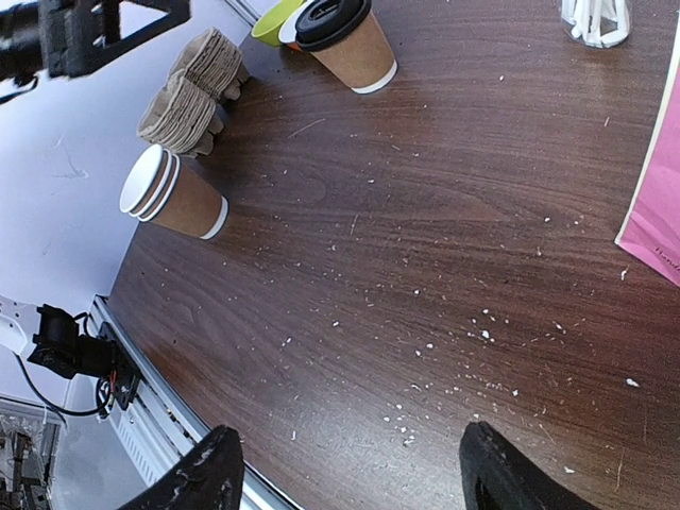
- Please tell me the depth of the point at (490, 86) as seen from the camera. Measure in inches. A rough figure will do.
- 11in
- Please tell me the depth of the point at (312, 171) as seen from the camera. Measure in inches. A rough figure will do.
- 15in
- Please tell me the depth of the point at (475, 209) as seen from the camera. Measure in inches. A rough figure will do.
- 10in
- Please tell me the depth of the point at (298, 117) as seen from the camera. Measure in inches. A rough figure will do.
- 17in
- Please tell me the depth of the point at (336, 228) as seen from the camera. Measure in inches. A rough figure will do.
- 13in
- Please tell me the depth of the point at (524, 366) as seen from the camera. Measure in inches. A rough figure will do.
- 8in
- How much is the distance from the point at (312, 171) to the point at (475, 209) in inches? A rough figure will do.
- 7in
